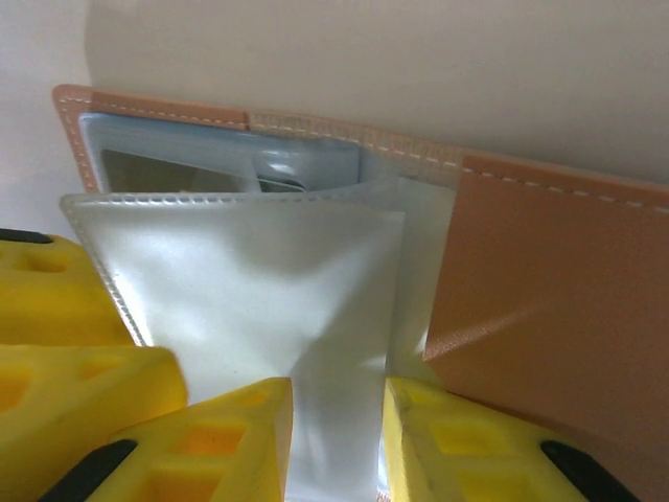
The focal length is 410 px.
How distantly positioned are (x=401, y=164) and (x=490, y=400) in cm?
4.7

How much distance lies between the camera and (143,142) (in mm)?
91

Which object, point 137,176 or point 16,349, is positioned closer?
point 16,349

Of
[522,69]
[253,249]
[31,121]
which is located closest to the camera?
[522,69]

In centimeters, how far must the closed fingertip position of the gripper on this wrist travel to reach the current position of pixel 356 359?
1.3

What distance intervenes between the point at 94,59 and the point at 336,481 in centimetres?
12.3

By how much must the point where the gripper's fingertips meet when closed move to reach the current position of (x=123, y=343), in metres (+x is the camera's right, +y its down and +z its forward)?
(-0.052, -0.011, 0.006)

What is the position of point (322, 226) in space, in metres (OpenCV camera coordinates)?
(-0.002, -0.004, 0.074)

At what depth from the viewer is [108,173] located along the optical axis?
0.099 meters

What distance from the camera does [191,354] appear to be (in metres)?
0.100

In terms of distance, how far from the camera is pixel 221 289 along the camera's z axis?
0.088m

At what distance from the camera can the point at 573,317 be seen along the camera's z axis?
0.064 metres

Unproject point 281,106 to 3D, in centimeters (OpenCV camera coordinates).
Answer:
(-1.0, -2.8, 7.8)

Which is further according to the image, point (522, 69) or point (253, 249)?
point (253, 249)

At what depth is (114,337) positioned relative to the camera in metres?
0.098

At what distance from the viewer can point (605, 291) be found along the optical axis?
0.197 ft

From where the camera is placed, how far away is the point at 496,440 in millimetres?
67

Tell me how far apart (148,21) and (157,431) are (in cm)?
8.0

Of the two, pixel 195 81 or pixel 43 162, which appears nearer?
pixel 195 81

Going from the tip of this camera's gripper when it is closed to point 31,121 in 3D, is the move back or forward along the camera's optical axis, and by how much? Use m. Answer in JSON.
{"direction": "forward", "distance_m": 0.028}

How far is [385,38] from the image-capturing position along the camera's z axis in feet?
0.209

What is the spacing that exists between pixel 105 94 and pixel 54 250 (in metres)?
0.040

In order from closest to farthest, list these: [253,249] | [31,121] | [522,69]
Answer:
[522,69], [253,249], [31,121]

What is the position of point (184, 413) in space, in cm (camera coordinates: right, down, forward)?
(-2.6, 2.9, 7.2)

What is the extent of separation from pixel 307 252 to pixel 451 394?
3.9 cm

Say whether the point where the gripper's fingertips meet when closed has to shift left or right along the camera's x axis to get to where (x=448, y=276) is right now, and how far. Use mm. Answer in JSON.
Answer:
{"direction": "right", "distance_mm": 18}

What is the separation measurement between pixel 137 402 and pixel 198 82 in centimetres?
6.3
